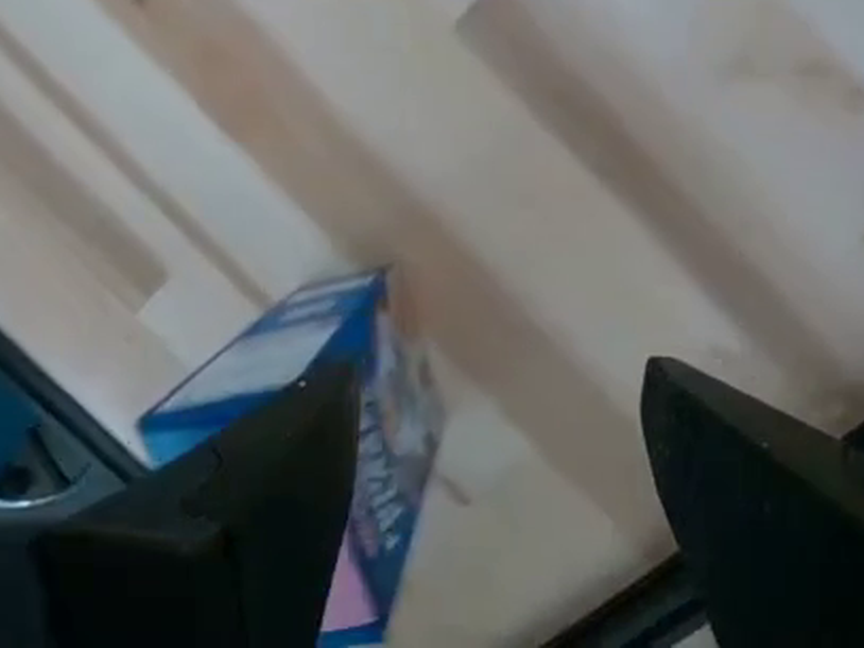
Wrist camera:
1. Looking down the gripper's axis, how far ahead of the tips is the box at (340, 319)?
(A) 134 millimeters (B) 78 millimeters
(B) 78 millimeters
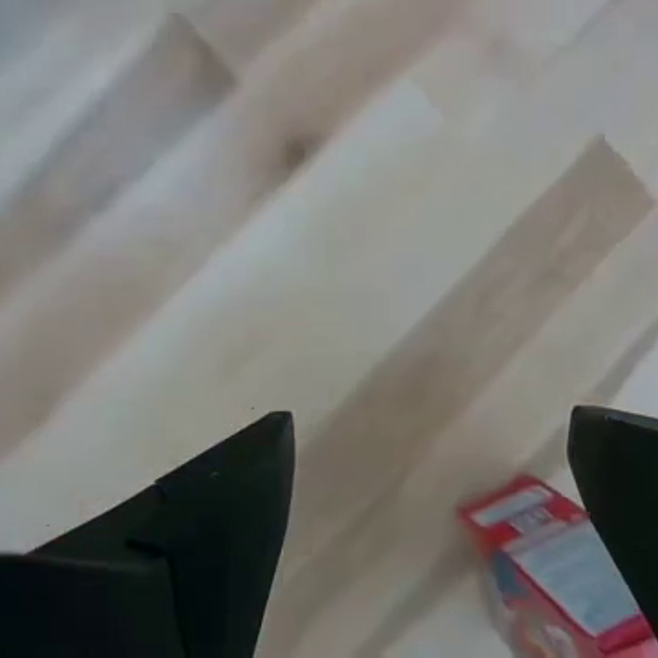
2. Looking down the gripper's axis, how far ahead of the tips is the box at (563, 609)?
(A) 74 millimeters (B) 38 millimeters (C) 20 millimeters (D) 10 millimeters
(A) 74 millimeters
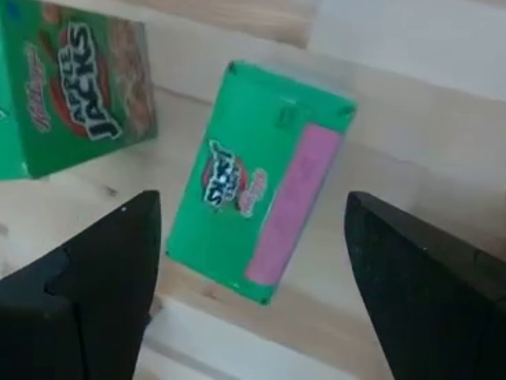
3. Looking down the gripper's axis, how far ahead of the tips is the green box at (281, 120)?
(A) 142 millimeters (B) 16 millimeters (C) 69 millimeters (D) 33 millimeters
(D) 33 millimeters
